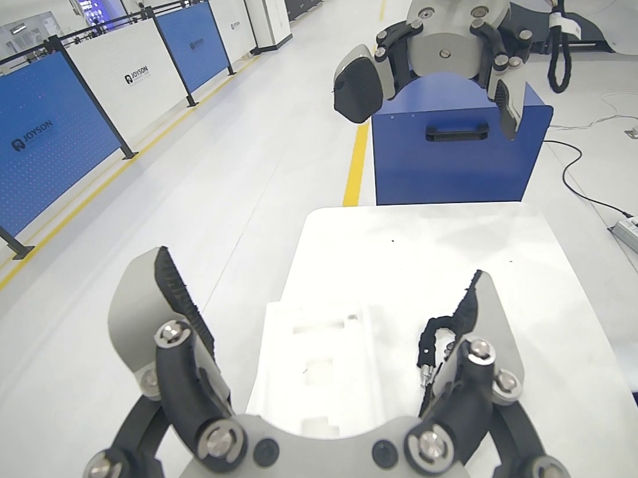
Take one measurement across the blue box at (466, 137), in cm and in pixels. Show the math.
True size ≈ 40.7 cm
Endpoints: (373, 140), (544, 135)
Size in the image = √((544 - 373)² + (140 - 135)²) = 171 px
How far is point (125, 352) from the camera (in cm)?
7.9
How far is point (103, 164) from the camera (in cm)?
285.0
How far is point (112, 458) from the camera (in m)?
0.062
